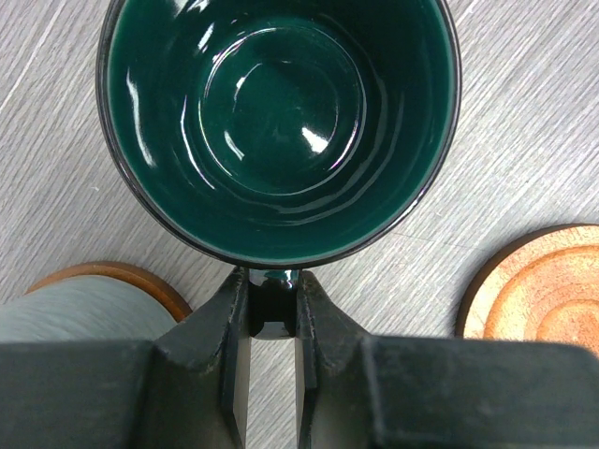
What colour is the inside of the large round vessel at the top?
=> It is dark green.
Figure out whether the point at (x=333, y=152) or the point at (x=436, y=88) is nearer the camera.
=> point at (x=436, y=88)
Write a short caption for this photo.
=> A gripper at work above a wood-grain surface with round items on it.
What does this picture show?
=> It shows a view from above of a round, glossy vessel at the tips of a dark gripper, with a bare round coaster to the right and a pale, rounded object on another round base at the lower left.
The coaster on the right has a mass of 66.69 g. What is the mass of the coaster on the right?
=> 66.69 g
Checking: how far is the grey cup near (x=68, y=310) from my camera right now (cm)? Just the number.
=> 15.0
